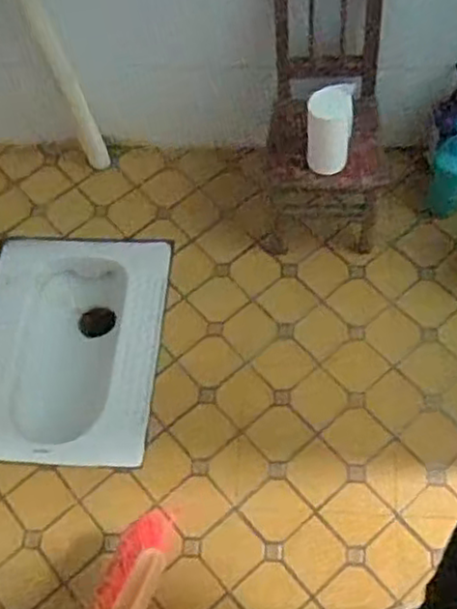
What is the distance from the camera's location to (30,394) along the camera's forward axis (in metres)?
1.554

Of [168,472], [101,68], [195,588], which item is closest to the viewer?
[195,588]

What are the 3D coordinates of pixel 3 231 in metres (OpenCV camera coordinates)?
(-0.527, -0.168, 1.655)

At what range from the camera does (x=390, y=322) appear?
1.439m

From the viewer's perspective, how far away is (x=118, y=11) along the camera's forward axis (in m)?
1.433

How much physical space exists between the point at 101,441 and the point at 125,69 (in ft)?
2.653

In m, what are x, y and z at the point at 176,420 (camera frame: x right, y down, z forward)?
(-0.105, 0.242, 1.388)

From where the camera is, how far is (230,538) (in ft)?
4.099

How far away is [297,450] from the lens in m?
1.324

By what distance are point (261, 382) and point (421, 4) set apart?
2.663 ft

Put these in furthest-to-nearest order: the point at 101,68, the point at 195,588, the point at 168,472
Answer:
the point at 101,68 → the point at 168,472 → the point at 195,588

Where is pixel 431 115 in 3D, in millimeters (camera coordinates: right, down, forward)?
(454, -417, 1500)

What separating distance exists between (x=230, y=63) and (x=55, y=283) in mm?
647

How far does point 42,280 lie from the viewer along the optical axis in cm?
162.6

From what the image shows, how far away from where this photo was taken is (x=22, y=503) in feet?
4.386

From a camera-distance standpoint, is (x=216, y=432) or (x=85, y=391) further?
(x=85, y=391)

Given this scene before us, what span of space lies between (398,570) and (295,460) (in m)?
0.282

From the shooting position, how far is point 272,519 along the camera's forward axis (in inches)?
49.65

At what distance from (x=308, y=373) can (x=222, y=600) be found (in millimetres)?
482

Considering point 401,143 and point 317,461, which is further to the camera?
point 401,143

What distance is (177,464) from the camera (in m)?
1.340

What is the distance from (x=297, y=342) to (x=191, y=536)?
460 millimetres

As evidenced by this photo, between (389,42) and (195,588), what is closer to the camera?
(195,588)
